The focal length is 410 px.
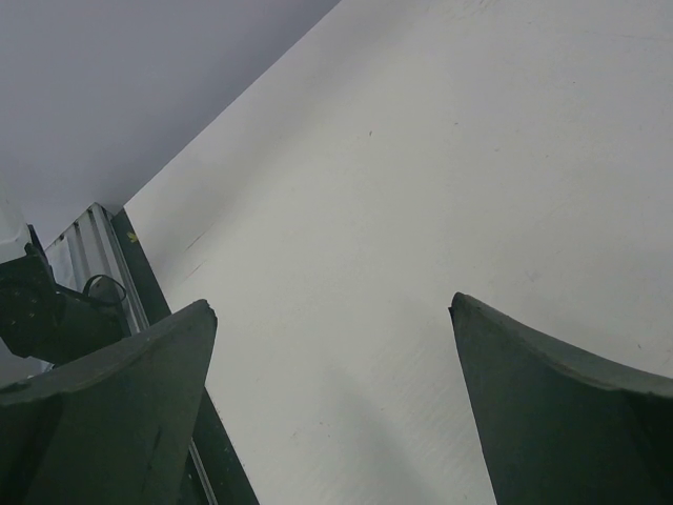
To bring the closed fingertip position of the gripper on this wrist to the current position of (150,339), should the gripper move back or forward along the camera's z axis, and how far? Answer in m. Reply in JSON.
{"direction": "back", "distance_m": 0.046}

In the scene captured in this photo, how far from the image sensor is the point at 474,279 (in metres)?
0.278

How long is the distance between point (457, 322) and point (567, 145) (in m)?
0.226

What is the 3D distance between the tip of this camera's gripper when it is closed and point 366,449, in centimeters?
14.3

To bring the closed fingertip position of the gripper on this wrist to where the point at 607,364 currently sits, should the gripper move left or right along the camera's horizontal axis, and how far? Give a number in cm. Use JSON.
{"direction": "right", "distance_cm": 5.7}

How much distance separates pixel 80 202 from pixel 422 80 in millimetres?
543

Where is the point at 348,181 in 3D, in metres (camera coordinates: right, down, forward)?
(0.010, -0.073, 0.393)

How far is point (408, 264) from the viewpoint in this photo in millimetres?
310

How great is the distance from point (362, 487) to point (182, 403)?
0.166 metres

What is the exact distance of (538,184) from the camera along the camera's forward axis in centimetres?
29.3

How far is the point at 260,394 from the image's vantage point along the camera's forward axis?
310 mm

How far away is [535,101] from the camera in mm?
337

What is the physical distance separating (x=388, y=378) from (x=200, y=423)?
0.527ft

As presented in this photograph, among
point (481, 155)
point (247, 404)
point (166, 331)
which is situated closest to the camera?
point (166, 331)

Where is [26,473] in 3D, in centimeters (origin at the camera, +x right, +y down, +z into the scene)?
(-4.7, 3.2, 6.1)

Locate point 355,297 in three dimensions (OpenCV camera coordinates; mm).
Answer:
(14, 30, 316)

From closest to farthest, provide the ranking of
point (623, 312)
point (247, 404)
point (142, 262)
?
point (623, 312) → point (247, 404) → point (142, 262)

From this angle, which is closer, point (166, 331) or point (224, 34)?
point (166, 331)

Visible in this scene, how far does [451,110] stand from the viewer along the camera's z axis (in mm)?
379

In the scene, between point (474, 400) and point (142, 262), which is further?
point (142, 262)

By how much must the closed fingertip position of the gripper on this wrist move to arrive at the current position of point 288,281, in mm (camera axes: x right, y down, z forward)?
(-42, 3, 209)

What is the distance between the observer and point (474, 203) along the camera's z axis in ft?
1.020

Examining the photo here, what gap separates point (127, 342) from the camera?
103mm

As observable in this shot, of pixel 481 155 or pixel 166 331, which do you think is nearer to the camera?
pixel 166 331

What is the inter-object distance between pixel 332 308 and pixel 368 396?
0.077 metres

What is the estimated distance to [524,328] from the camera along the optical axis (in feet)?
0.353

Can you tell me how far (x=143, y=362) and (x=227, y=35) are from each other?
667mm
